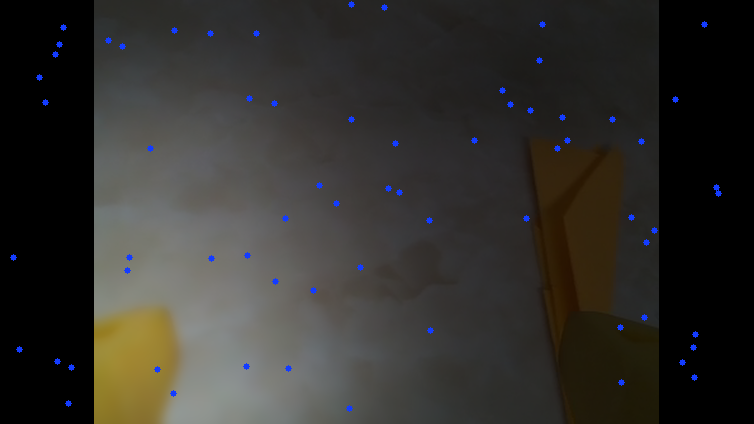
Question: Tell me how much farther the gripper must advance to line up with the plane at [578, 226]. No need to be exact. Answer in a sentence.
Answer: Counting only the direction the gripper points, the plane at [578, 226] is ahead of the jaw tips by 172 millimetres.

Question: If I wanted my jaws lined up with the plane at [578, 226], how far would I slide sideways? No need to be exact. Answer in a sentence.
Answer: The arm's lateral step to align the jaws with the plane at [578, 226] is 122 millimetres to the right.

